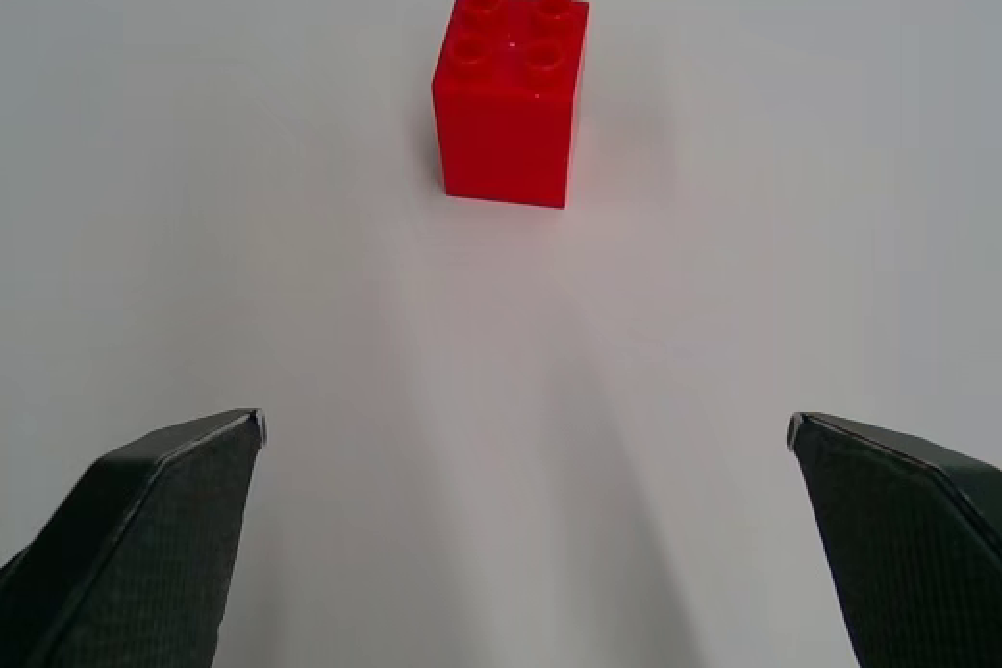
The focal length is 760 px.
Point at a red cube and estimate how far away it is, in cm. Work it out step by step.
Location: (512, 68)
Edge pixels: (431, 85), (576, 102)
Size in the image = √((576 − 431)² + (102 − 85)²) = 146 px
Physical size ≈ 3.1 cm
Distance = focal length × physical size / size in the image = 760 × 3.1 / 146 = 16.1 cm
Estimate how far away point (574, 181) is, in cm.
19.2
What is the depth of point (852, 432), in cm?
8.8
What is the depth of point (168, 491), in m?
0.073
